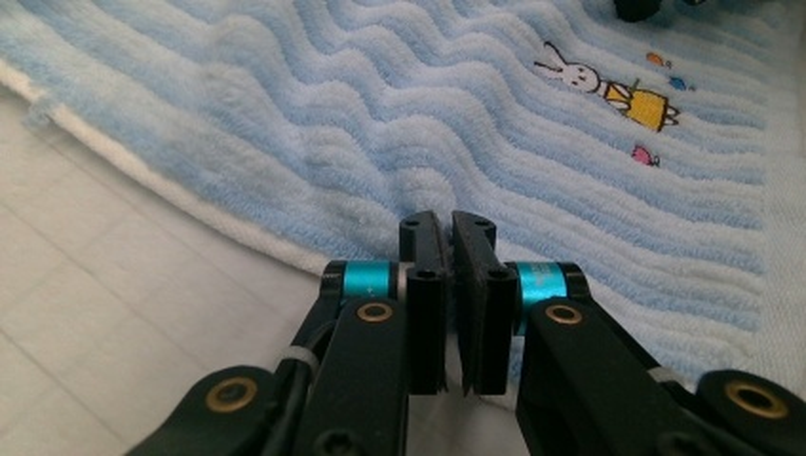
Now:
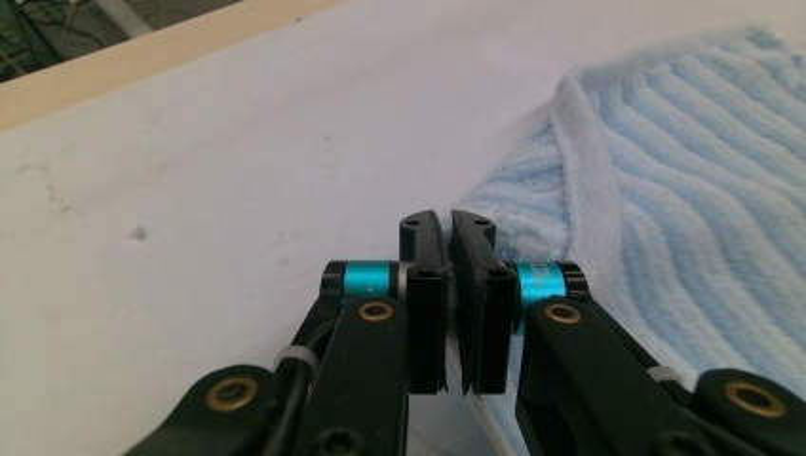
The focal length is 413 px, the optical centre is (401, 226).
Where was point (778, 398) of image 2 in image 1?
on the gripper
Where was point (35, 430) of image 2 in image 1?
out of view
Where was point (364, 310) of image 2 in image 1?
on the gripper
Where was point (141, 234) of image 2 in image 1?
out of view
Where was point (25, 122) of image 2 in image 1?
out of view
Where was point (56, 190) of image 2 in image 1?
out of view
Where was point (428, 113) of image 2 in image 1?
out of view
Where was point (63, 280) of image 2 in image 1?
out of view
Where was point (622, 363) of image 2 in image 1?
on the gripper
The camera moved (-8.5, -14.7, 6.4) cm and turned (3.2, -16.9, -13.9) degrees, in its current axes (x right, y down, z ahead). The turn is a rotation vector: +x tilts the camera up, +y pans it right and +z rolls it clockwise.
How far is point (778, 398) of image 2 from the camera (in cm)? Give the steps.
Same point in image 1: it moves with the camera, so can't triangulate
Depth by eye ≈ 5.4 cm
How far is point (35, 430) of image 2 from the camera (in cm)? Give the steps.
Same point in image 1: out of view, so can't triangulate
Depth by eye ≈ 11.8 cm
